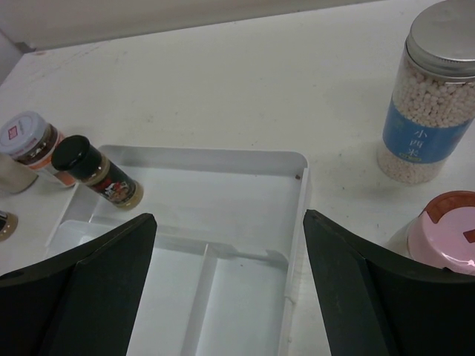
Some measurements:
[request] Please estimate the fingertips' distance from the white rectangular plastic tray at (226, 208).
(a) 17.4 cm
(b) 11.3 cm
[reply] (a) 17.4 cm
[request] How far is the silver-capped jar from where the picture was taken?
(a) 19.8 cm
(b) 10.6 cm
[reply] (a) 19.8 cm
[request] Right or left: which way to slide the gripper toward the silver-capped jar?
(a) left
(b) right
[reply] (b) right
